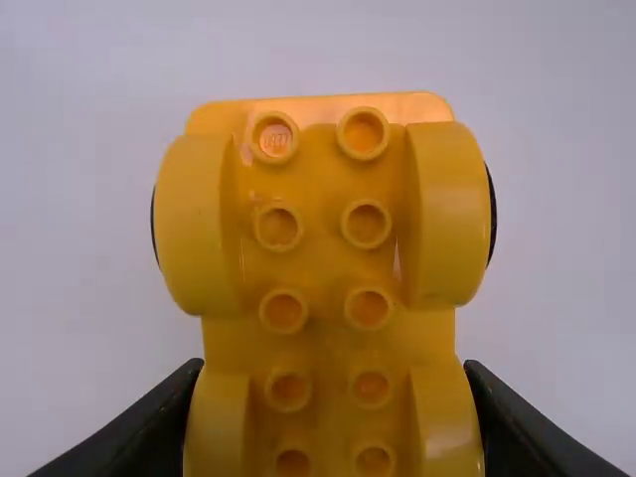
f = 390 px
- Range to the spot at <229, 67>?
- 18.3 centimetres
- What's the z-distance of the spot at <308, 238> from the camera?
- 7.6 centimetres
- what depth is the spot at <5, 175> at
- 18.4 centimetres
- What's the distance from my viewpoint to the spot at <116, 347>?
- 17.8 centimetres
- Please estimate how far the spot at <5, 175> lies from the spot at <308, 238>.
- 18.8 centimetres
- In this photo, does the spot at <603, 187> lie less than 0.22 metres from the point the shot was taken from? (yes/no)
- yes
